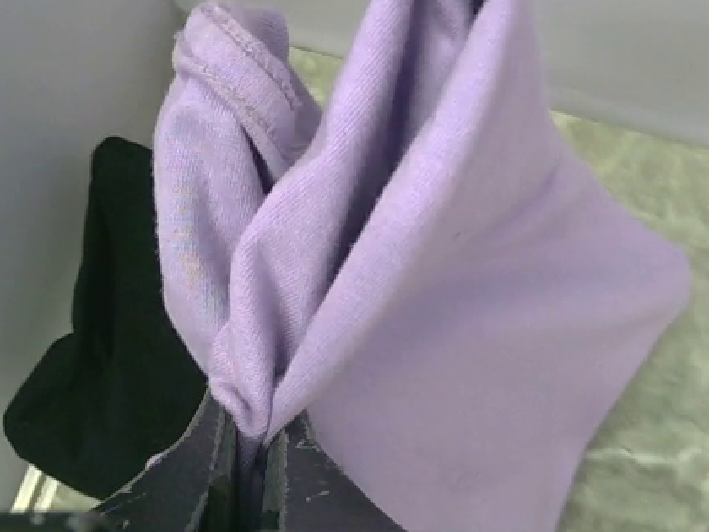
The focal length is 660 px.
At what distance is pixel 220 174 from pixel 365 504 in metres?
0.09

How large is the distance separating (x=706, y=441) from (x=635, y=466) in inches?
1.33

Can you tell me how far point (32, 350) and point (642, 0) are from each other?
1.190 ft

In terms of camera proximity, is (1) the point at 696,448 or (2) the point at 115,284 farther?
(2) the point at 115,284

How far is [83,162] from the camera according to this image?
390mm

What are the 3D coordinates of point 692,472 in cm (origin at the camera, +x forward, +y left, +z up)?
(31.8, -15.9, -9.8)

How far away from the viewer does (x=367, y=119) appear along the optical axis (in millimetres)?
150

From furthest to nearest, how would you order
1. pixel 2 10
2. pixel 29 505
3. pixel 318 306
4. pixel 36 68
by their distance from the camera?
pixel 29 505
pixel 36 68
pixel 2 10
pixel 318 306

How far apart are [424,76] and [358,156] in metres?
0.03

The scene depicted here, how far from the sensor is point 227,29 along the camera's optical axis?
152mm

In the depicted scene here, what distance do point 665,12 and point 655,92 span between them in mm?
59

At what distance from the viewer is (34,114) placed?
1.132ft

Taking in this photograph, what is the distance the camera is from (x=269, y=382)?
133 mm

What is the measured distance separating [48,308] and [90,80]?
5.45 inches

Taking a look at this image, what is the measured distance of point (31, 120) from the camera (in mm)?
344

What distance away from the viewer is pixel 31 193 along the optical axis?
1.171ft

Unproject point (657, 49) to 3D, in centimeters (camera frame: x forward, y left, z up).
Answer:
(30.6, -13.0, 9.2)

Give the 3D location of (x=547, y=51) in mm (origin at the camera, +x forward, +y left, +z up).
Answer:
(338, -92, 103)

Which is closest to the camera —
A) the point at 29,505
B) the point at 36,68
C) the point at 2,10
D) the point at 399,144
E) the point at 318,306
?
the point at 318,306

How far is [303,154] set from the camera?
0.16 meters

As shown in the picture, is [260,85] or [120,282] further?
[120,282]

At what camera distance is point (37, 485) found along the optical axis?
38.2cm
